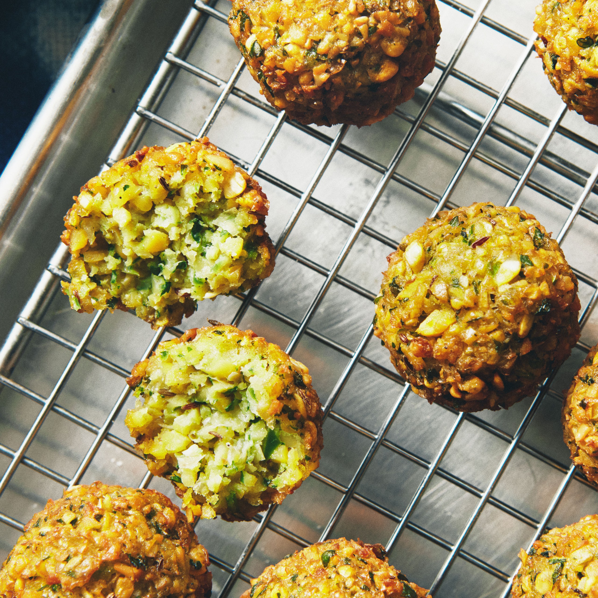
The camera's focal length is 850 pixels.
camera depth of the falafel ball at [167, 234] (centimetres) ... 17.8
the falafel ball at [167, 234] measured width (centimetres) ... 4.4
